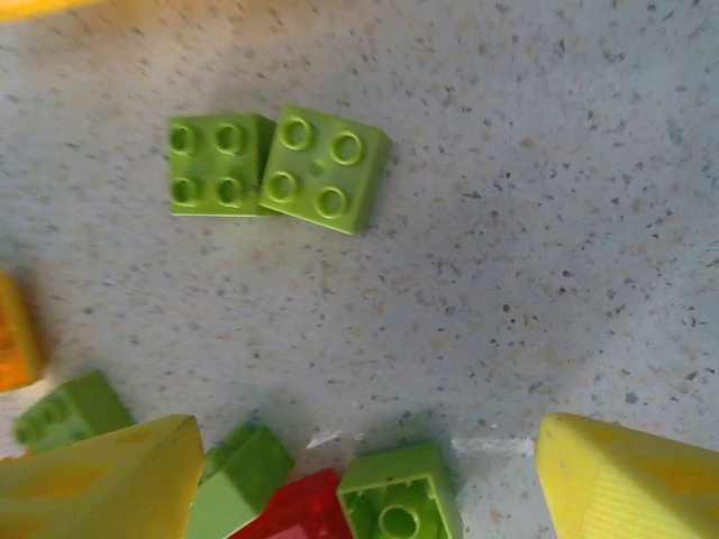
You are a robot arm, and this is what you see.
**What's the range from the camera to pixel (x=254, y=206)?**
approximately 14cm

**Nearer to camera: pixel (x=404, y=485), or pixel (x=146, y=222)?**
pixel (x=404, y=485)

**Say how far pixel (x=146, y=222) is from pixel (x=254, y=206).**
approximately 6cm

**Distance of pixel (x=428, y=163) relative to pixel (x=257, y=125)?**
approximately 5cm

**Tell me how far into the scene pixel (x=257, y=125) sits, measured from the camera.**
approximately 13cm

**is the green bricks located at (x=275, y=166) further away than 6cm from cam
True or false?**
true

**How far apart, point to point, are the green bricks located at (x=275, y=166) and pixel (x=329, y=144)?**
approximately 2cm

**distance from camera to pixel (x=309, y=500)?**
approximately 15cm

